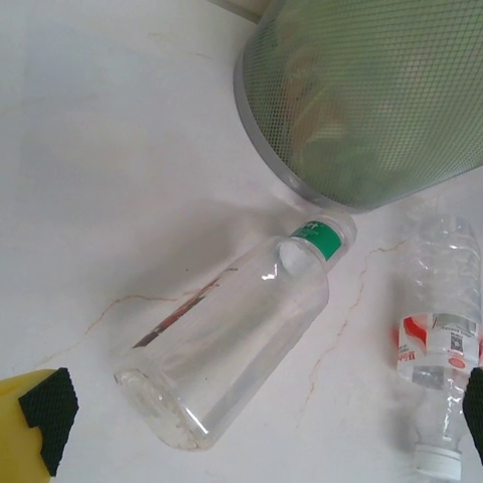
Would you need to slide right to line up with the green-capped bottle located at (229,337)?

No

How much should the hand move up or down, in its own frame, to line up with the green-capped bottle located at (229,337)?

Down by 6.3 cm

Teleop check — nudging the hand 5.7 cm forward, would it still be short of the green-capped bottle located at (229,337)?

Yes

